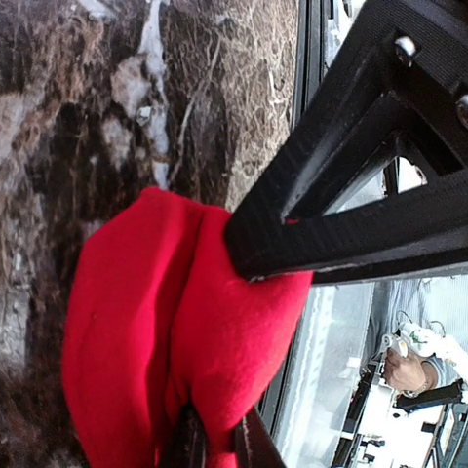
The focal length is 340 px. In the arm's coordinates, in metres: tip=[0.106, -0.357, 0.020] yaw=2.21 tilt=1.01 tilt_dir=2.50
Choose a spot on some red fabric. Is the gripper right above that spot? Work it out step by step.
Red fabric: pixel (168, 331)
Where the gripper would land: (187, 397)
Offset right in the image ≈ -0.013 m
Offset up in the image ≈ 0.031 m
Image right, in the arm's axes = (cos(yaw), sin(yaw)) = (cos(2.21), sin(2.21)) = (-0.597, 0.803)
Image up, in the arm's axes = (-sin(yaw), cos(yaw)) = (-0.803, -0.597)
Move = offset right * image right + offset up * image up = -0.013 * (-0.597, 0.803) + 0.031 * (-0.803, -0.597) = (-0.017, -0.029) m
Goal = tip + move = (0.106, -0.357) + (-0.017, -0.029) = (0.089, -0.386) m
Distance to move = sqrt((-0.017)^2 + (-0.029)^2) = 0.034 m
Lined up (within 0.02 m)? 0.034 >= 0.02, so no
